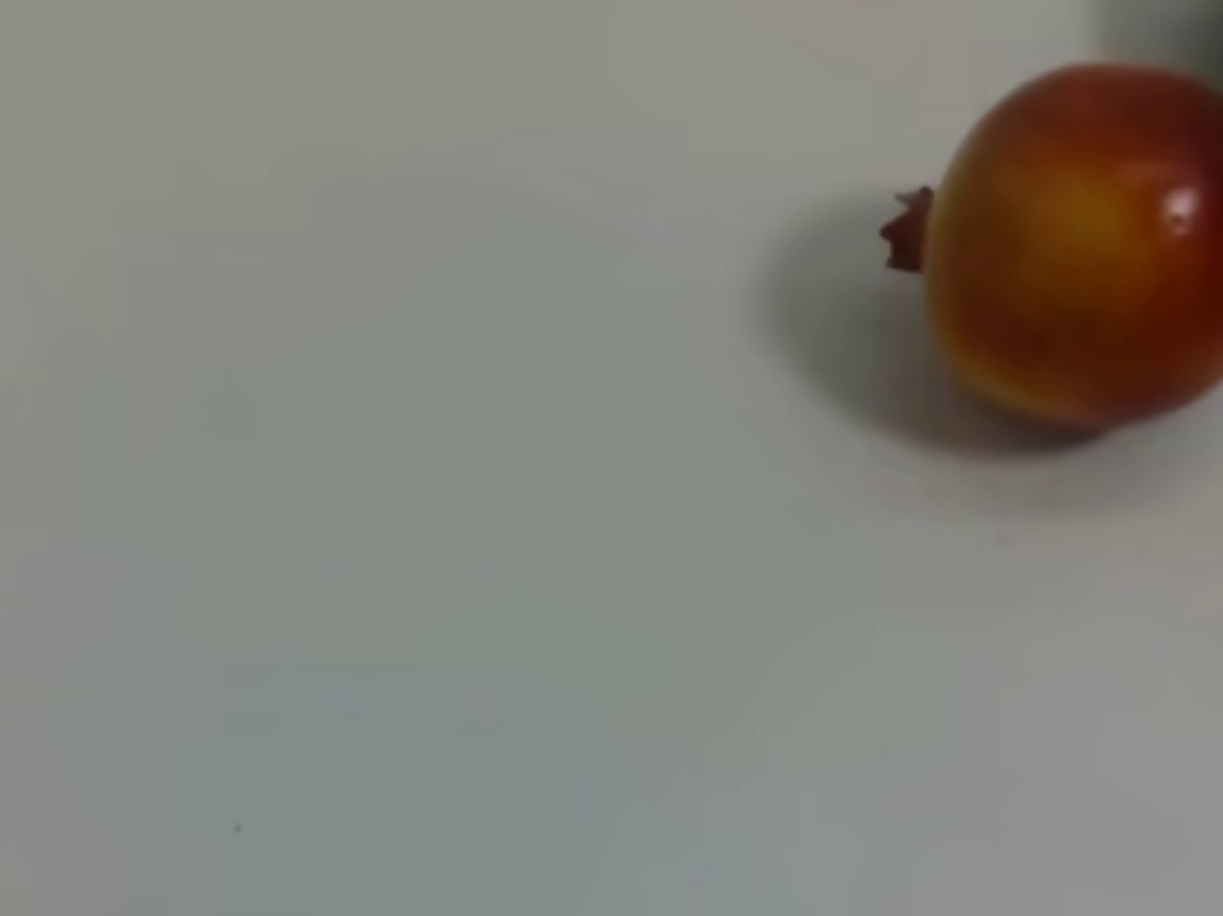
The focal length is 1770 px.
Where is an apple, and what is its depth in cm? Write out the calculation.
Location: (1104, 249)
Opposite edges: (1005, 101), (1201, 394)
Span in the image = √((1201 - 1005)² + (394 - 101)²) = 353 px
Physical span ≈ 8.1 cm
Depth = focal length · physical span / span in the image = 1770 · 8.1 / 353 = 40.6 cm
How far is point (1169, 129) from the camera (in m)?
0.389
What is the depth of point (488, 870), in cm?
39.0
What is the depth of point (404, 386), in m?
0.457
